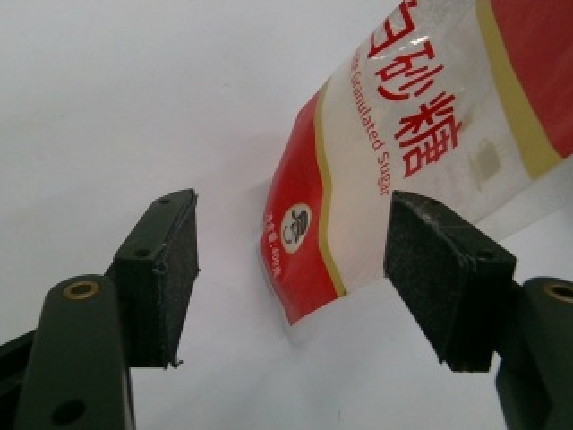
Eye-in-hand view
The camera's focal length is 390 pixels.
the surface at (375,117) distance to camera - 0.141 metres
range to the surface at (2,205) - 0.164 metres
the surface at (258,103) camera depth - 0.251 metres
distance from camera to the surface at (199,22) - 0.264 metres
the surface at (79,104) depth value - 0.201 metres
the surface at (9,273) observed depth - 0.154 metres
